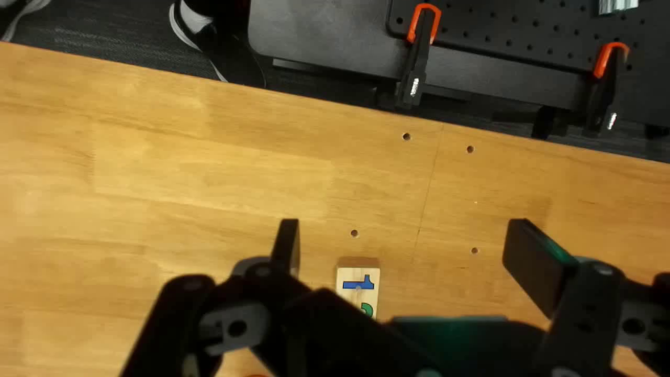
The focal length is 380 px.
1. Find the depth of the surface at (418,283).
a: 110.9 centimeters b: 50.6 centimeters
b
2. What is the depth separation between the surface at (614,275) and the surface at (48,64), the farther of the two?
a: 11.3 centimeters b: 18.3 centimeters c: 29.6 centimeters d: 7.0 centimeters
c
3. Estimate how far from the lens the surface at (632,332) is.
a: 20.5 centimeters b: 36.9 centimeters c: 11.3 centimeters d: 66.7 centimeters
c
4. How far off is the surface at (493,278) from whoever took this picture?
a: 51.9 centimeters b: 12.4 centimeters c: 25.4 centimeters d: 6.1 centimeters
a
5. Quick sanity check: the surface at (442,61) more than 20 centimeters out from the camera?
a: No b: Yes
b
6. What's the depth of the surface at (550,291) in this frame?
a: 7.5 centimeters b: 13.0 centimeters
b
